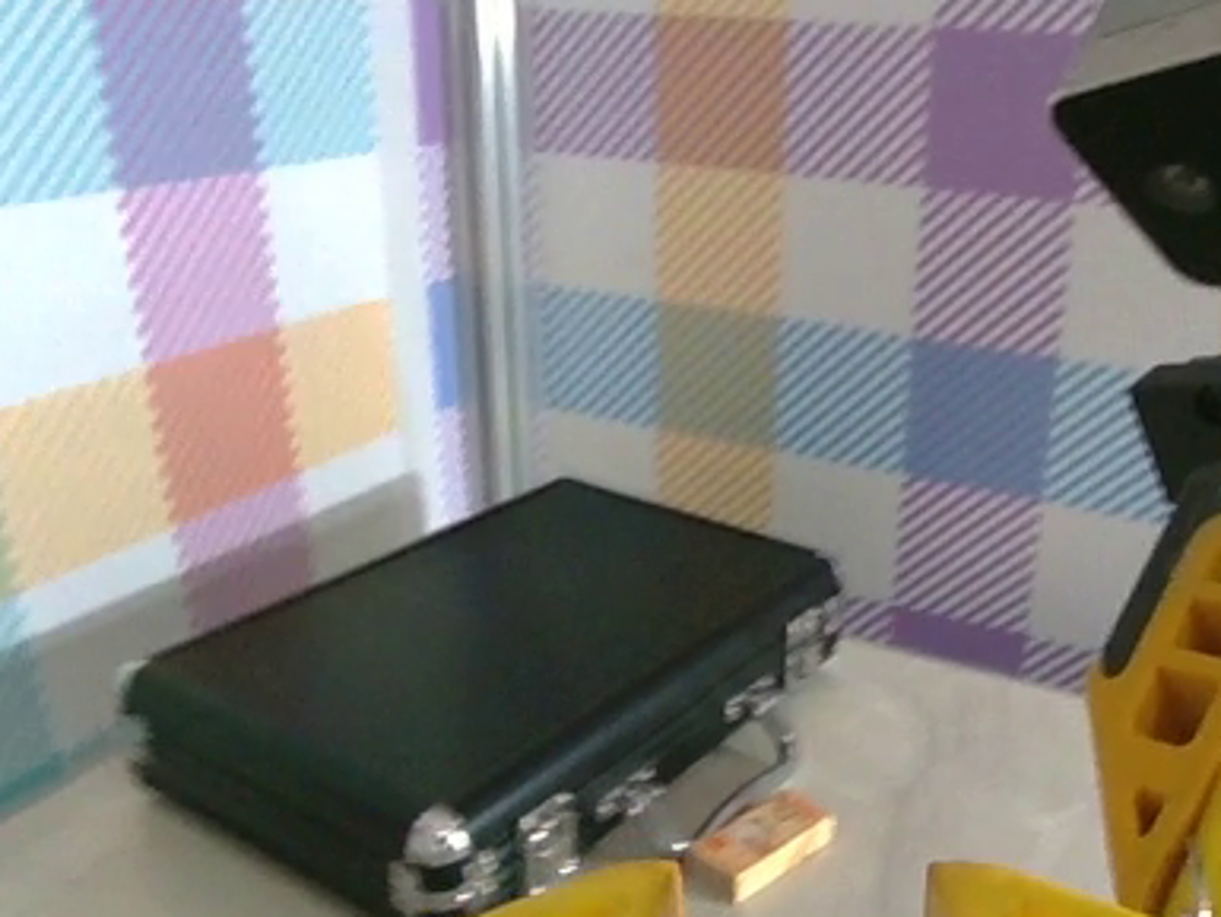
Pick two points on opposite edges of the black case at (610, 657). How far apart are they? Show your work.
Physical size: about 31.0 cm
Endpoints: (227, 824), (829, 562)
Size in pixels = sqrt((829 - 227)^2 + (824 - 562)^2) = 657 px
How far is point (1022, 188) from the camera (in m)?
0.69
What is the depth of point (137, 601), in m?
0.64
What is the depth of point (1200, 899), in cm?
13.8
